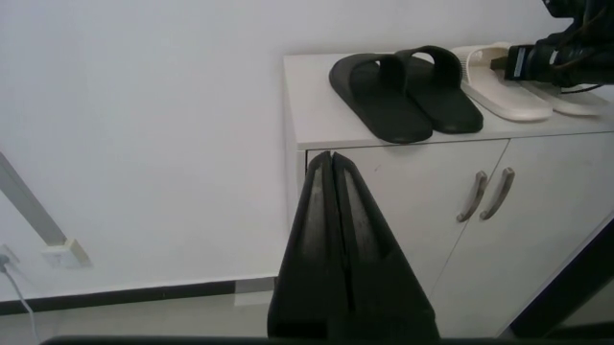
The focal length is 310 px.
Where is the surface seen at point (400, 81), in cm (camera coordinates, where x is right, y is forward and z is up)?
(10.1, 33.0, 9.9)

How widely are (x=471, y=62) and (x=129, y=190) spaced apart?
0.579 m

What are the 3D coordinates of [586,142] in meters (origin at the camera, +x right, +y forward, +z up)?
(0.298, 0.326, 0.035)

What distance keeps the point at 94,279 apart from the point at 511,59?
877 mm

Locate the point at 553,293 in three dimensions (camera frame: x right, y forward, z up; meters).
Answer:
(0.489, 0.607, -0.233)

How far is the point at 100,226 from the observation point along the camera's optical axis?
2.011 feet

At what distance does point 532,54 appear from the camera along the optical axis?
1.027 ft

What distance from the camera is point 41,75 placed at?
0.431 meters

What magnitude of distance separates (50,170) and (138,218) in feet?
0.539

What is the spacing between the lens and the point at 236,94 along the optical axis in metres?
0.485

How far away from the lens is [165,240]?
0.661 m

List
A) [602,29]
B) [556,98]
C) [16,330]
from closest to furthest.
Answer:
[602,29] < [556,98] < [16,330]

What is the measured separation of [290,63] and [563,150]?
1.097 feet

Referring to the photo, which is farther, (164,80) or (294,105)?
(164,80)

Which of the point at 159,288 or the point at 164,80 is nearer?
the point at 164,80

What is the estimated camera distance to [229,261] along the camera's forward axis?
734 mm

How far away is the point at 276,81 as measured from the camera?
1.575 feet

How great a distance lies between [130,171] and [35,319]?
52.8cm

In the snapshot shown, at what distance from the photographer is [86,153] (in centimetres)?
51.2

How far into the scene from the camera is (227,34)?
43.3 cm

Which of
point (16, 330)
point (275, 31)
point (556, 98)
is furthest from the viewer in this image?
point (16, 330)

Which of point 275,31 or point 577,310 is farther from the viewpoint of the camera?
point 577,310

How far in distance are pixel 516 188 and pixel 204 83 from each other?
43.6 cm
